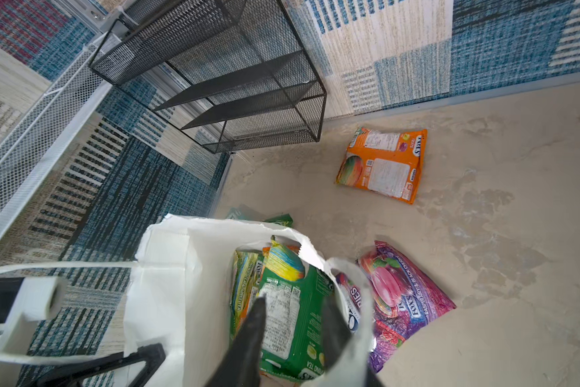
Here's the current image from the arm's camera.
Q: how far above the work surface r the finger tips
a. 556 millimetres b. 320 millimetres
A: b
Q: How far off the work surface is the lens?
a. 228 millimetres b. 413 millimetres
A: b
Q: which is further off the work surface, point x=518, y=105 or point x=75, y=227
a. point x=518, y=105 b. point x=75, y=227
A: b
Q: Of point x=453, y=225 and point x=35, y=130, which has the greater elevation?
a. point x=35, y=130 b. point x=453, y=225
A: a
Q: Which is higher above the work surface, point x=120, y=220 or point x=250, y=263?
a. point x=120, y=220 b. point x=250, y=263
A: a
